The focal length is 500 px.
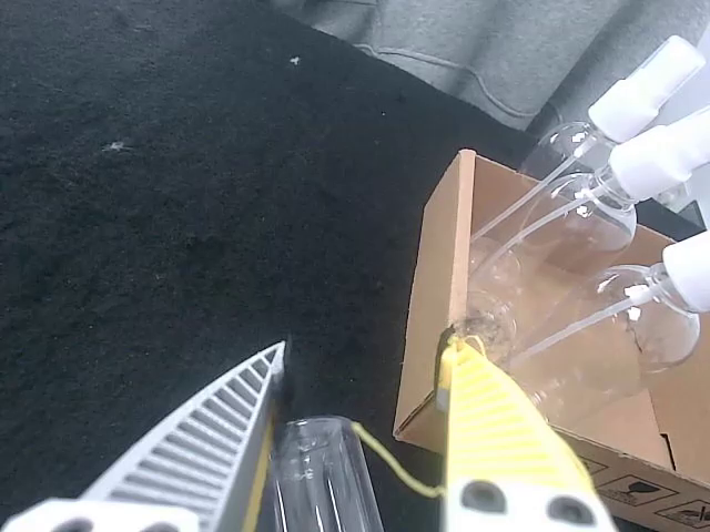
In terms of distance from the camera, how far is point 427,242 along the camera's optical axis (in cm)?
28.5

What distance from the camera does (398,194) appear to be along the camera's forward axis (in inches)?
13.32

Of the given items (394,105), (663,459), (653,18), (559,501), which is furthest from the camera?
(653,18)

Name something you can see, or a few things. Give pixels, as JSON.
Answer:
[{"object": "clear bottle", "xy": [323, 478]}]

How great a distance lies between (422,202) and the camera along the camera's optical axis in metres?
0.34

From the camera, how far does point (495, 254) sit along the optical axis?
26.9 cm

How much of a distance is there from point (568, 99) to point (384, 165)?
38.9 cm

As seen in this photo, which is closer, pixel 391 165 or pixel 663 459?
pixel 663 459

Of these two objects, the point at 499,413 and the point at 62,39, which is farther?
the point at 62,39

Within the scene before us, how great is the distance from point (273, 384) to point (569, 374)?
5.36 inches

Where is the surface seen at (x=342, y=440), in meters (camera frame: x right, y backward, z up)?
(0.000, -0.166, -0.060)

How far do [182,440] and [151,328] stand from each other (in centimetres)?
14.1

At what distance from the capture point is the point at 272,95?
364 mm

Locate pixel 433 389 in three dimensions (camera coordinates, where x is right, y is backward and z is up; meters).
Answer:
(0.029, -0.163, -0.042)

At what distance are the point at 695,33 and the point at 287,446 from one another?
0.60 metres

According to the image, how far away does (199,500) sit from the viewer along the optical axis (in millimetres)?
79

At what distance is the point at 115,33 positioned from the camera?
13.70 inches

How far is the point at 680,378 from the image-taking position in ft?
0.87
